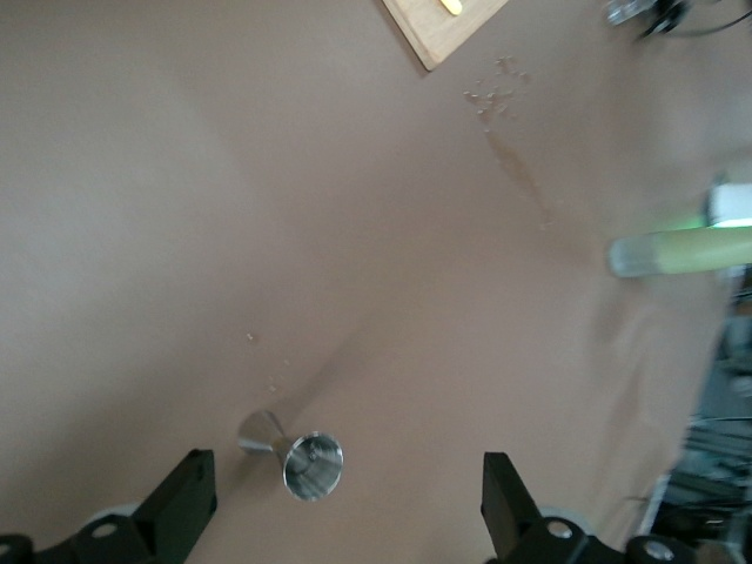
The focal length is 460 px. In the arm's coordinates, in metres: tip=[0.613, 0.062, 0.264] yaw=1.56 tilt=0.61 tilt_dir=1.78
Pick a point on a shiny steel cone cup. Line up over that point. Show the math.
Shiny steel cone cup: at (309, 458)
Where the gripper would land: (189, 372)
Offset right in the picture ≈ 0.066 m
Offset up in the picture ≈ -0.060 m
Picture right, in the arm's axes = (cos(yaw), sin(yaw)) = (cos(1.56), sin(1.56)) = (0.011, 1.000)
Picture up, in the arm's axes = (-sin(yaw), cos(yaw)) = (-1.000, 0.011)
Move = offset right × picture right + offset up × picture up = 0.066 × (0.011, 1.000) + (-0.060) × (-1.000, 0.011) = (0.061, 0.065) m
Goal = tip + move = (0.613, 0.062) + (0.061, 0.065) = (0.674, 0.127) m
Distance to move = √(0.061² + 0.065²) = 0.089 m
Lined up before moving (within 0.02 m)? 0.089 ≥ 0.02, so no
